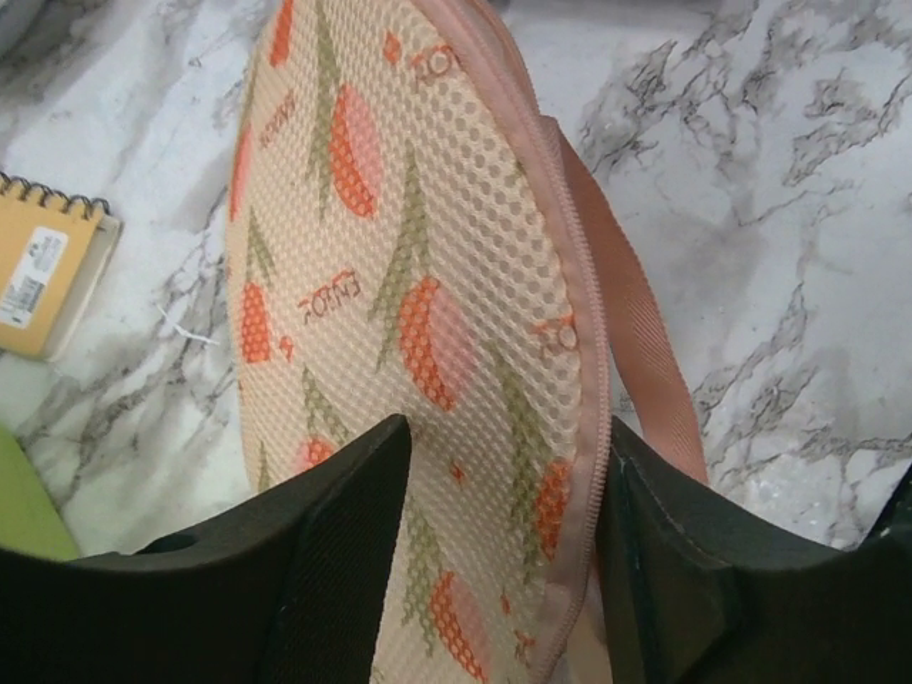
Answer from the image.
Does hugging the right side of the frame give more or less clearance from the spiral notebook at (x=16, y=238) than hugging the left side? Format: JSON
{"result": "more"}

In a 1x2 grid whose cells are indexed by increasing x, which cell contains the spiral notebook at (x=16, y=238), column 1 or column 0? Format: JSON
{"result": "column 0"}

